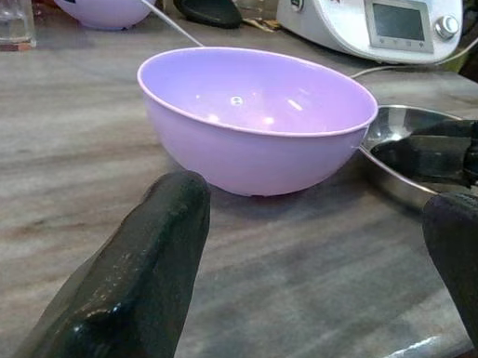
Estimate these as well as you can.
- Determine whether the bowl is narrower than 20 cm. Answer in JSON.
- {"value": true}
